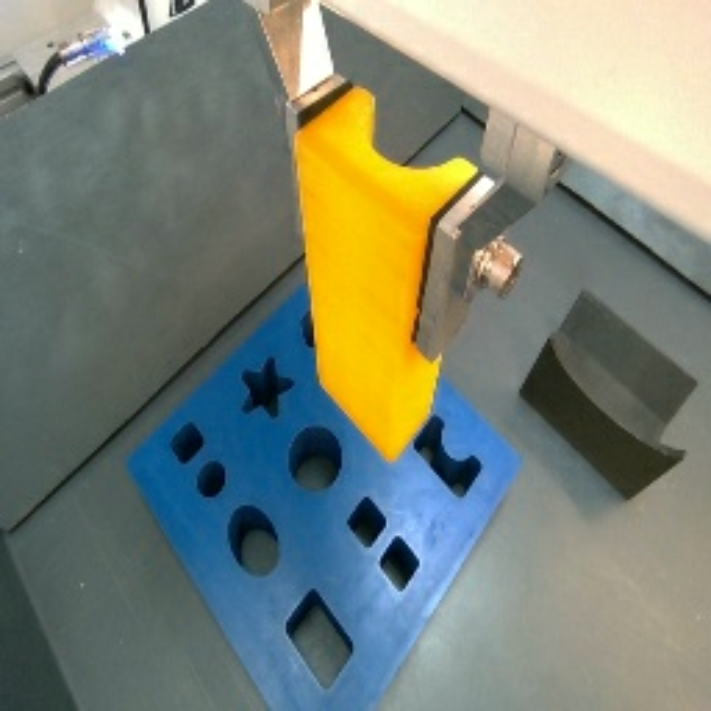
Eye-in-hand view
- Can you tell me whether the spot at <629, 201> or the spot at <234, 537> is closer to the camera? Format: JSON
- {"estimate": "spot at <234, 537>"}
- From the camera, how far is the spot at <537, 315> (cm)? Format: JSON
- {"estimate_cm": 47.4}
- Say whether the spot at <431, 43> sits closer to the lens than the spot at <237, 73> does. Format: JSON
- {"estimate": true}
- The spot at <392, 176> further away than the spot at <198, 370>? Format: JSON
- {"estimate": false}
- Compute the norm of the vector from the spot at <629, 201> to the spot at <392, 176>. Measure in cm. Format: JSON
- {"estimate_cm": 55.8}
